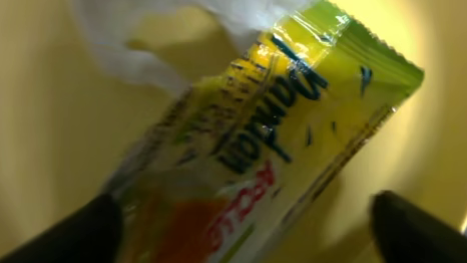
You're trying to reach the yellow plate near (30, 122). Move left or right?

left

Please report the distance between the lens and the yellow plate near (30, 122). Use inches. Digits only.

4.9

